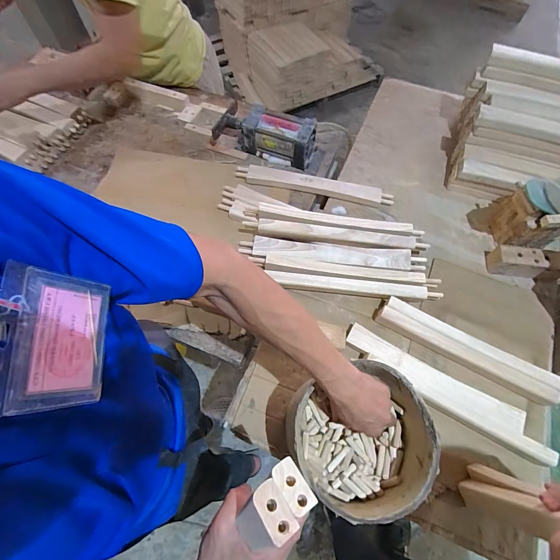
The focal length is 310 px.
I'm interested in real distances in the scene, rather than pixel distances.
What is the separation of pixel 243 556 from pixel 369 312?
1.704 ft

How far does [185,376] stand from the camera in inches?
26.33

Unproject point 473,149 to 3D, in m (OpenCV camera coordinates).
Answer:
(0.522, -0.351, 0.837)

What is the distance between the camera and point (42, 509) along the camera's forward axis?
230 millimetres

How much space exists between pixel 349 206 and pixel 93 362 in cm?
73.7

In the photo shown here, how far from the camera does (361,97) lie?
2.050 meters

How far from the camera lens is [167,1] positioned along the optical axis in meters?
0.778

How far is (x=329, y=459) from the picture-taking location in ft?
1.637

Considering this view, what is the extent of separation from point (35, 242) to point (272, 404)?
52.7 centimetres

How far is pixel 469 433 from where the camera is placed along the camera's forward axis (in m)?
0.611

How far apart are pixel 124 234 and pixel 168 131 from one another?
2.546ft

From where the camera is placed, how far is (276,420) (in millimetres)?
625

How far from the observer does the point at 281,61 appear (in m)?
1.728

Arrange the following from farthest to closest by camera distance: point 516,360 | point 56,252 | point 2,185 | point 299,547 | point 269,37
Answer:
1. point 269,37
2. point 299,547
3. point 516,360
4. point 56,252
5. point 2,185

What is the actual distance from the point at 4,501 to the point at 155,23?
3.302ft

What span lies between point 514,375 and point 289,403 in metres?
0.450

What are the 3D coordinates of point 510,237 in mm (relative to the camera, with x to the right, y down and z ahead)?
(556, -104, 751)

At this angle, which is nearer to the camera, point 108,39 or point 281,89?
point 108,39

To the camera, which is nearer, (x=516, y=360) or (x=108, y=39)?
(x=516, y=360)

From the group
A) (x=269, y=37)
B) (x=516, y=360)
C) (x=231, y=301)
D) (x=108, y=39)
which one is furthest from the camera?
(x=269, y=37)

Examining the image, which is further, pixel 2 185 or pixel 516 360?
pixel 516 360

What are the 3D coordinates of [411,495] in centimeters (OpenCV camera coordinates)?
(18.3, 30.0, 43.1)

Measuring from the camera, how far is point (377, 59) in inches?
87.31
